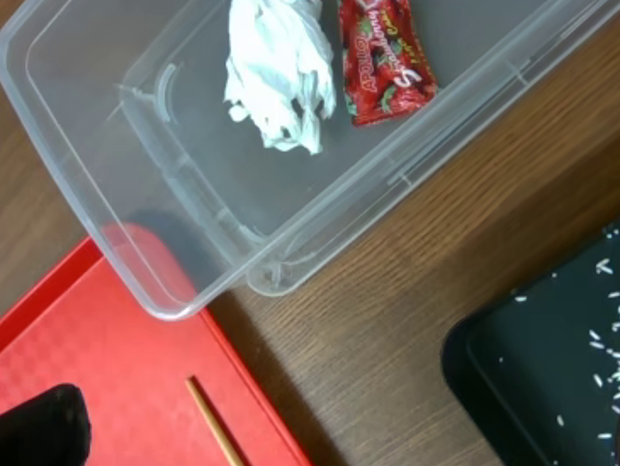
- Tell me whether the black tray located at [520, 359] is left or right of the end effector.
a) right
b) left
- a
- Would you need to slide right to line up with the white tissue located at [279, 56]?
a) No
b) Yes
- a
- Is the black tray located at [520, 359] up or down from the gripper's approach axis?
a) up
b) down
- b
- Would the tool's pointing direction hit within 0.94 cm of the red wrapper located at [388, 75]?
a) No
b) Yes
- a
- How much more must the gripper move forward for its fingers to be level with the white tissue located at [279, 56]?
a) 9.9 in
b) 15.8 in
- a
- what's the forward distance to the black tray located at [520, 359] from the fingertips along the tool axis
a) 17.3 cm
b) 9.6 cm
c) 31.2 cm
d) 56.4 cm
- a
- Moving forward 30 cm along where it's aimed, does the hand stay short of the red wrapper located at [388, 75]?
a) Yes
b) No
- b
